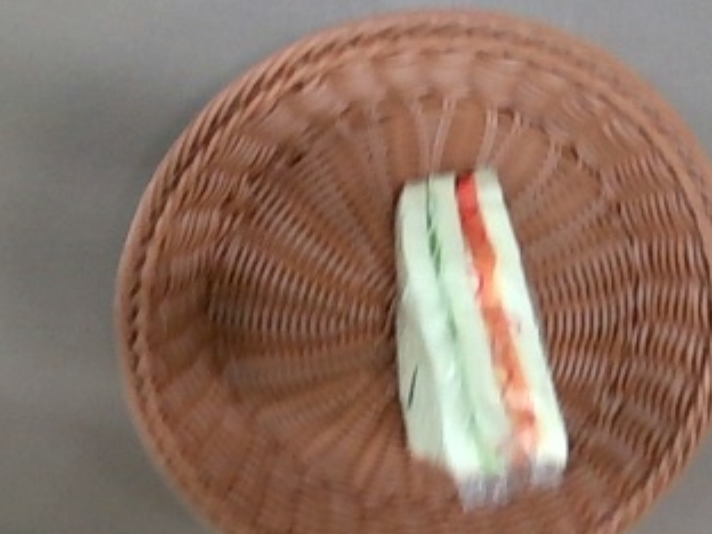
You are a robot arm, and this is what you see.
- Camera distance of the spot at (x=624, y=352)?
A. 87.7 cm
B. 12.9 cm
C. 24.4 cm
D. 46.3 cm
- D
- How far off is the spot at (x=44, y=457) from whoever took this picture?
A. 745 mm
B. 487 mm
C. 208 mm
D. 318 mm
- B
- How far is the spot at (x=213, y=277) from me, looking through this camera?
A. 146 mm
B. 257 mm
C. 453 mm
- C
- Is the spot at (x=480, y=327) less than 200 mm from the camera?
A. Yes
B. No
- B
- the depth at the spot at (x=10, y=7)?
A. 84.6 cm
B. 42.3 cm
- B
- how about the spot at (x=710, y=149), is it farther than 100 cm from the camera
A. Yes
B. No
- B
